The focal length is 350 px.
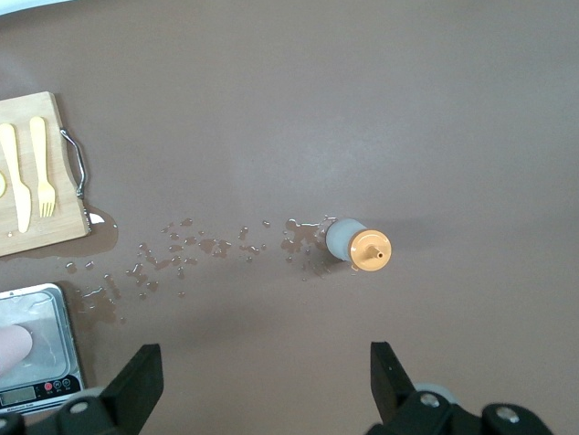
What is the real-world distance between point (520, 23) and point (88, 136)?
763 millimetres

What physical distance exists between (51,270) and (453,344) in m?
0.71

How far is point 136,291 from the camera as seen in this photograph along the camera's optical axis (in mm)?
598

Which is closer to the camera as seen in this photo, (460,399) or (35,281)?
(35,281)

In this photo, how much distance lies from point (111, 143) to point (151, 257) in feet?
0.66

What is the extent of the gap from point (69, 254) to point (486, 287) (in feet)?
2.37

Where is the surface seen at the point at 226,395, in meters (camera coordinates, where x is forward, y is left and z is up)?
(0.611, 0.109, -0.309)

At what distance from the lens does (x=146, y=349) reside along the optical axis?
14.6cm

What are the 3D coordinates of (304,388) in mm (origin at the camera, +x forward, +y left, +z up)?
(616, -26, -300)

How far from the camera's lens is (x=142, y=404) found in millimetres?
129

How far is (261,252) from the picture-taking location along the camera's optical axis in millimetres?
604

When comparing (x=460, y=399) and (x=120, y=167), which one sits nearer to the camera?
(x=120, y=167)

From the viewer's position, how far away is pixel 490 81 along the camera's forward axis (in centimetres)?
61.0

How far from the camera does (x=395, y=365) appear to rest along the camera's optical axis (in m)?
0.12

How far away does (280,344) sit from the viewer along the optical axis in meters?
0.61

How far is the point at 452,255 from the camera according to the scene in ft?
2.03

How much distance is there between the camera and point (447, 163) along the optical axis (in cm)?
61.2

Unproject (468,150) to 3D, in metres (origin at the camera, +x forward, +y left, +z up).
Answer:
(0.613, -0.312, 0.117)

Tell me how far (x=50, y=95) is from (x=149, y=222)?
0.836 ft

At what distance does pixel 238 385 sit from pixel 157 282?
226mm
